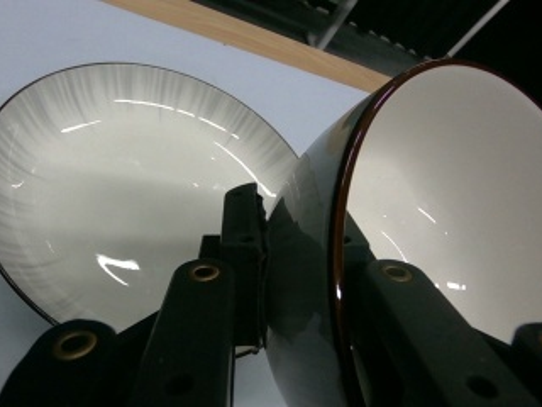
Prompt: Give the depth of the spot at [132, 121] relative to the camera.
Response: ~0.224 meters

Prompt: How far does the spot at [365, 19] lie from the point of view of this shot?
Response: ~2.255 meters

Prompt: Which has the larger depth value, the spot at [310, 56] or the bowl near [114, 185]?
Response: The spot at [310, 56]

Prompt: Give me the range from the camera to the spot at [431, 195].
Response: ~0.182 meters

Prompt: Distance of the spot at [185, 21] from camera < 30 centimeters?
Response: No

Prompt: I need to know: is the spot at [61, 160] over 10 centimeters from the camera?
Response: Yes

